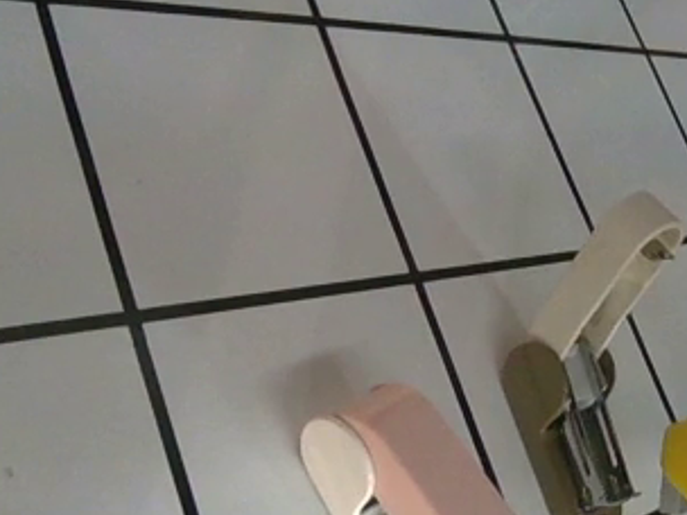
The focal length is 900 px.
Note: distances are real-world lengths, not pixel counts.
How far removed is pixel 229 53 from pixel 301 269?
0.077m

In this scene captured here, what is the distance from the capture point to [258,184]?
0.906ft

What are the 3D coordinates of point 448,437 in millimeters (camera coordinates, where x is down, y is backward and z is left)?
(47, -229, -27)

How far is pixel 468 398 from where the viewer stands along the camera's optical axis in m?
0.284

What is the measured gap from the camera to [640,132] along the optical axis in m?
0.411

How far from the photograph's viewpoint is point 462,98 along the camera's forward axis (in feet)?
1.147

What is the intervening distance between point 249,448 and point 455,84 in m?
0.178

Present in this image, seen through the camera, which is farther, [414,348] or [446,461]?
[414,348]

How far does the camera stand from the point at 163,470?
22.0 cm

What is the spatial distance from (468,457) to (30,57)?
161 millimetres

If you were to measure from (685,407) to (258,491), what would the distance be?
0.191m

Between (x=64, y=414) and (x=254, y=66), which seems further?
(x=254, y=66)

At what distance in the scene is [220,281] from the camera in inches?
9.98

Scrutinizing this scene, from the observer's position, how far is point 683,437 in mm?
238

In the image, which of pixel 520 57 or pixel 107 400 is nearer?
pixel 107 400

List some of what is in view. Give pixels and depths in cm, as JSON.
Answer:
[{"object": "beige stapler", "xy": [584, 385], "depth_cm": 28.2}, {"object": "pink gadget", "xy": [416, 504], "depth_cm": 21.5}]

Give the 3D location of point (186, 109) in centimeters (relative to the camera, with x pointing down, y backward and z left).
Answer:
(-4.4, -27.4, 4.7)

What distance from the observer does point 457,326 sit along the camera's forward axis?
0.969 feet
